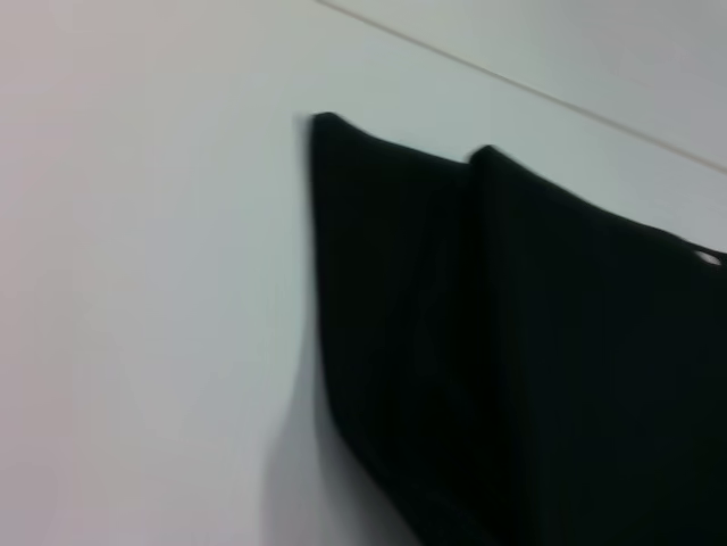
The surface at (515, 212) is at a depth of 32.8 cm.
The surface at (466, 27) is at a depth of 41.1 cm.
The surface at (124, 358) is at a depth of 21.1 cm.
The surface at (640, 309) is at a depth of 34.4 cm.
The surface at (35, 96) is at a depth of 24.4 cm.
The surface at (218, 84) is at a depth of 29.1 cm.
